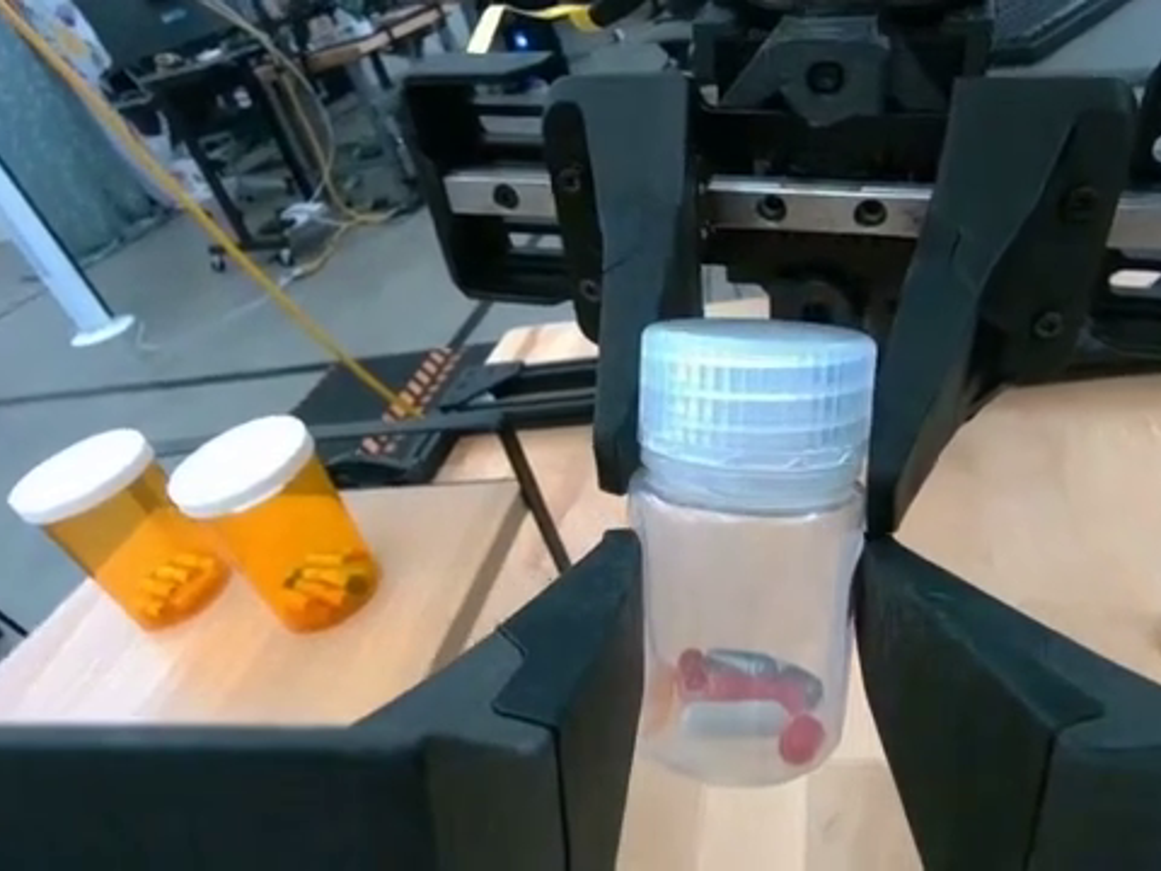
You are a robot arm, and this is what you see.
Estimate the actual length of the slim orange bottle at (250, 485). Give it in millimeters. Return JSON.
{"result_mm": 75}

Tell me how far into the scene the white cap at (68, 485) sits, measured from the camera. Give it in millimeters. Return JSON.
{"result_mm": 268}

